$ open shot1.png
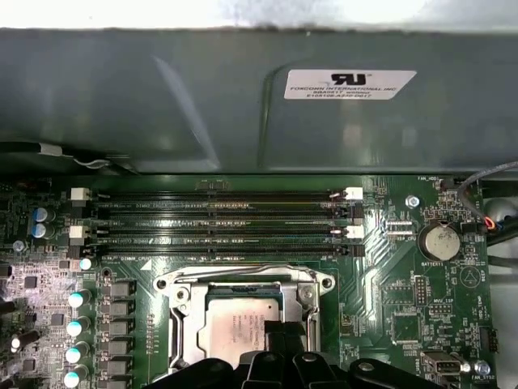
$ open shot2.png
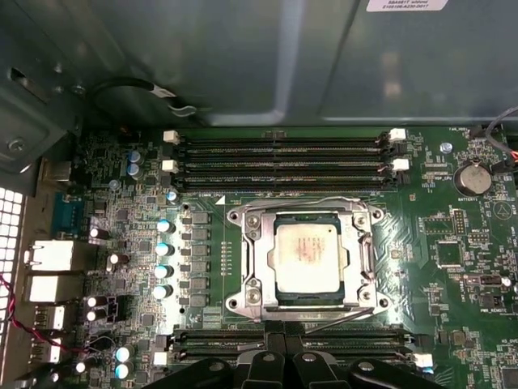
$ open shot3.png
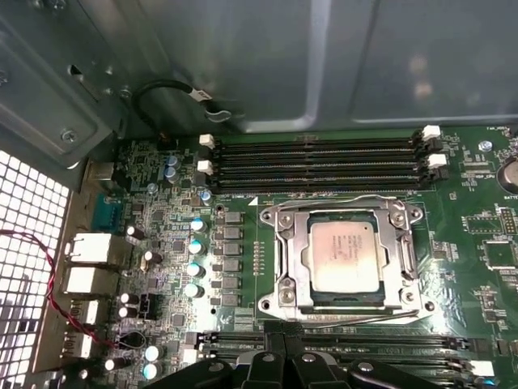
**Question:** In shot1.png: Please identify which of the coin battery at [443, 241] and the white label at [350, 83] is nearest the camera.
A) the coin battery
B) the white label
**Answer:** B

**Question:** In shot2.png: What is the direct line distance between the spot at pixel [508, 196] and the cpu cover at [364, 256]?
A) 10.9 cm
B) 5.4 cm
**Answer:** A

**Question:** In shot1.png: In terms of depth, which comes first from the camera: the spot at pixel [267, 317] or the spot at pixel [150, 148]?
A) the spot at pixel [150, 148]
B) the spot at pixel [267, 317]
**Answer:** A

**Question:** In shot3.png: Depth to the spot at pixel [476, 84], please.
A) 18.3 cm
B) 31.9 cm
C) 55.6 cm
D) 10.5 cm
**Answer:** A

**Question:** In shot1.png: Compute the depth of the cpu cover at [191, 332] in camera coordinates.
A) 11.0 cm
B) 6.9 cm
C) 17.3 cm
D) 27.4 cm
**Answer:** C

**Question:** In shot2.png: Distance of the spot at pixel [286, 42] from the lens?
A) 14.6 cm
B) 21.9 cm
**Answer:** A

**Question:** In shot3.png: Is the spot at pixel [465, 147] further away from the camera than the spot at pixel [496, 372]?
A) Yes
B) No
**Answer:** A

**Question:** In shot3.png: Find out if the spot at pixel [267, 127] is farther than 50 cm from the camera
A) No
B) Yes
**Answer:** A

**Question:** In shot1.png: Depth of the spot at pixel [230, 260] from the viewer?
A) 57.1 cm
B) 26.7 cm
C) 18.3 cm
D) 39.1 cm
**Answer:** C

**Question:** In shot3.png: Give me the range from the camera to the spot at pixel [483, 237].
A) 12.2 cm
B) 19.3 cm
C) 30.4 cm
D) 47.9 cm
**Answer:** B

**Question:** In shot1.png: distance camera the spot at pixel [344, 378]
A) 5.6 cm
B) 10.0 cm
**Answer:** B

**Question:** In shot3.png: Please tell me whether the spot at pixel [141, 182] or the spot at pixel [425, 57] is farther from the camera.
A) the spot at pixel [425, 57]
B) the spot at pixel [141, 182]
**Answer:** B

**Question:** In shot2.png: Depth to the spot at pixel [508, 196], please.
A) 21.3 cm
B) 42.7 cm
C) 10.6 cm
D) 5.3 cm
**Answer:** A

